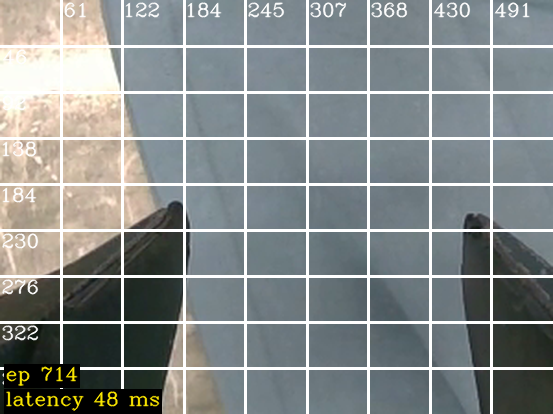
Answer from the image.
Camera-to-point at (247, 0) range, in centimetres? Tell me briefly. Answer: The point at (247, 0) sits 28.2 cm from the camera.
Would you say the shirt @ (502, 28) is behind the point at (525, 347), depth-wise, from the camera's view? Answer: Yes.
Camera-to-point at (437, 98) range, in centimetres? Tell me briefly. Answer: The scene depth at the point at (437, 98) is 29.1 cm.
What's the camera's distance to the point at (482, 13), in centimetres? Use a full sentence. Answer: Along the camera's viewing axis, the point at (482, 13) is 28.9 cm out.
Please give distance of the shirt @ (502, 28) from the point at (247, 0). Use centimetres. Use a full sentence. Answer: Between the shirt @ (502, 28) and the point at (247, 0), the distance is 10.7 cm.
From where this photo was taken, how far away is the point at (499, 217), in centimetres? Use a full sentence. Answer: Seen from the camera, the point at (499, 217) lies at a depth of 29.8 cm.
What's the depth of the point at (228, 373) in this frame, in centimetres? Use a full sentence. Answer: The camera sees the point at (228, 373) at a depth of 29.6 cm.
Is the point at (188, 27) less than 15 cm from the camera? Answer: No.
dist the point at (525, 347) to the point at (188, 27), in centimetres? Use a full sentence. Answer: The distance from the point at (525, 347) to the point at (188, 27) is 21.8 cm.
